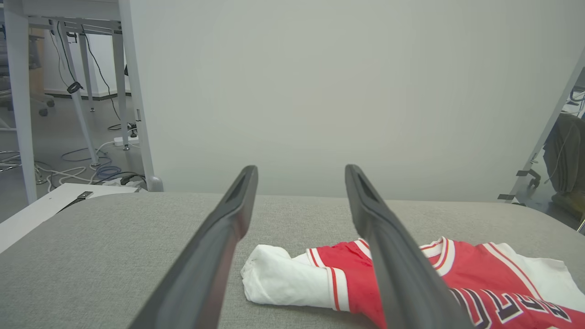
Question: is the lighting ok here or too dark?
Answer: It's fine, the scene is evenly and brightly lit.

Question: Give the 3D distance separating the grey floor located at column 55, row 133 and point column 436, row 187.
Answer: around 2405 mm

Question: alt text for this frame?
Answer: Gripper fingers reaching over a grey surface toward a red and white garment with lettering.

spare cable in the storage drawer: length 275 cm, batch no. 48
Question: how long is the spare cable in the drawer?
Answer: 275 cm

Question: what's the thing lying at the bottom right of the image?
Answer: a red and white jersey-style shirt

